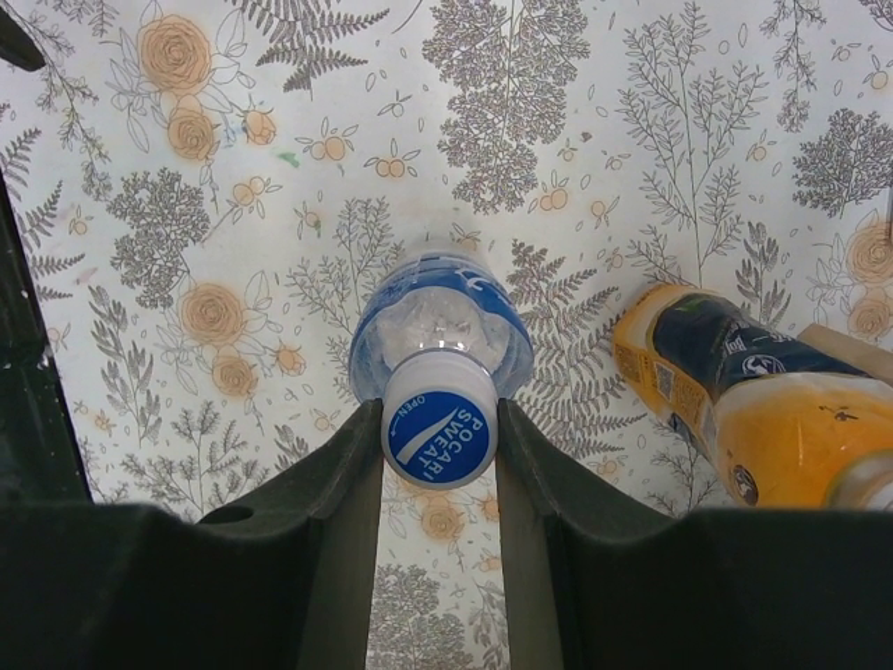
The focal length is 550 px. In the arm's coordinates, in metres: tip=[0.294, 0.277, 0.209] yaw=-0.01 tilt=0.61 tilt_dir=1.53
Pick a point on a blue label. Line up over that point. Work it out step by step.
Blue label: pixel (438, 432)
Spot straight below the gripper: (441, 411)
Gap right in the picture ≈ -0.001 m
Gap up in the picture ≈ 0.002 m
Picture right, in the arm's axes = (cos(yaw), sin(yaw)) = (cos(-0.01), sin(-0.01)) = (1.000, -0.010)
Picture up, in the arm's axes = (-sin(yaw), cos(yaw)) = (0.010, 1.000)
Move = gap right × picture right + gap up × picture up = -0.001 × (1.000, -0.010) + 0.002 × (0.010, 1.000) = (-0.001, 0.002) m
New position = tip + move = (0.294, 0.277) + (-0.001, 0.002) = (0.293, 0.279) m
Length of the move = √((-0.001)² + 0.002²) = 0.002 m
Lined up before the move (within 0.02 m)? 0.002 < 0.02, so yes
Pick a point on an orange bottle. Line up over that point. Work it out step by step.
Orange bottle: pixel (791, 425)
Spot straight below the gripper: (441, 411)
Gap right in the picture ≈ 0.113 m
Gap up in the picture ≈ -0.015 m
Picture right, in the arm's axes = (cos(yaw), sin(yaw)) = (cos(-0.01), sin(-0.01)) = (1.000, -0.010)
Picture up, in the arm's axes = (-sin(yaw), cos(yaw)) = (0.010, 1.000)
Move = gap right × picture right + gap up × picture up = 0.113 × (1.000, -0.010) + (-0.015) × (0.010, 1.000) = (0.113, -0.016) m
New position = tip + move = (0.294, 0.277) + (0.113, -0.016) = (0.407, 0.261) m
Length of the move = √(0.113² + (-0.016)²) = 0.114 m
Lined up before the move (within 0.02 m)? 0.114 ≥ 0.02, so no
